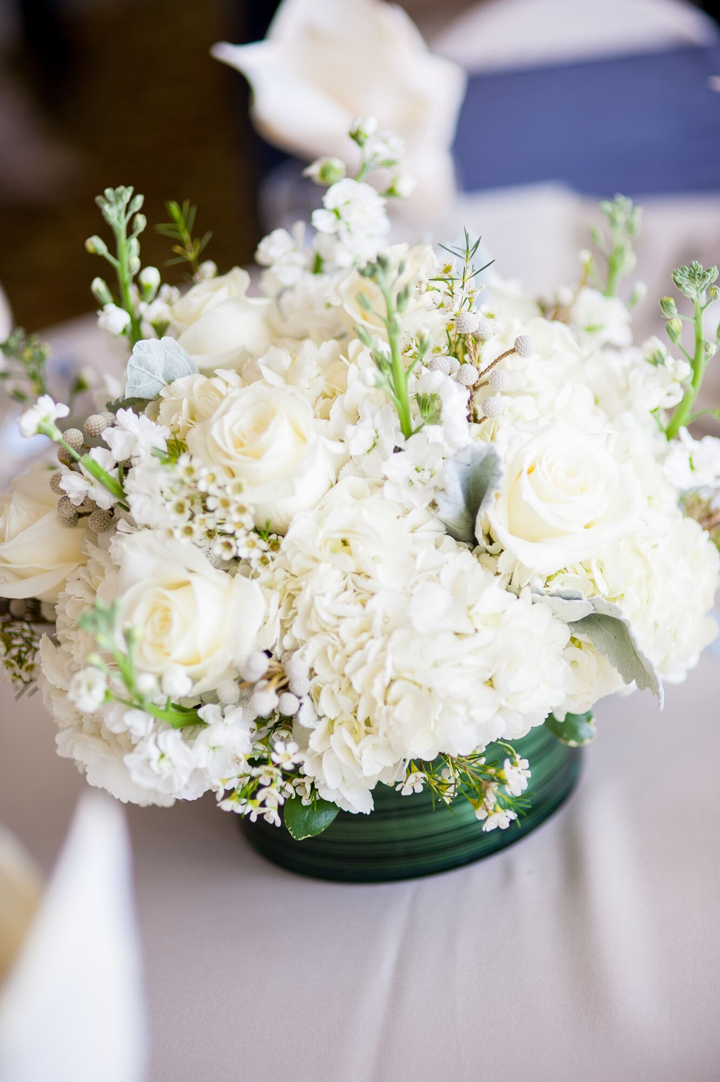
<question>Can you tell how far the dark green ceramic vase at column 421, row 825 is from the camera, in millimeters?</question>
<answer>681 mm</answer>
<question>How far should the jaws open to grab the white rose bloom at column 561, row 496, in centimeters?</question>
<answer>6.3 cm</answer>
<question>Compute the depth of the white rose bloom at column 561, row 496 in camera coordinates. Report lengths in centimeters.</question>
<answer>58.9 cm</answer>
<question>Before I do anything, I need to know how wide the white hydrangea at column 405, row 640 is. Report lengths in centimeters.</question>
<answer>12.2 cm</answer>
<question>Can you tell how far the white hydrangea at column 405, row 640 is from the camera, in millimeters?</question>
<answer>576 mm</answer>
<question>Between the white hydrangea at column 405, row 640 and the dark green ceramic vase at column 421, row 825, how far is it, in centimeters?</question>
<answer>14.5 cm</answer>
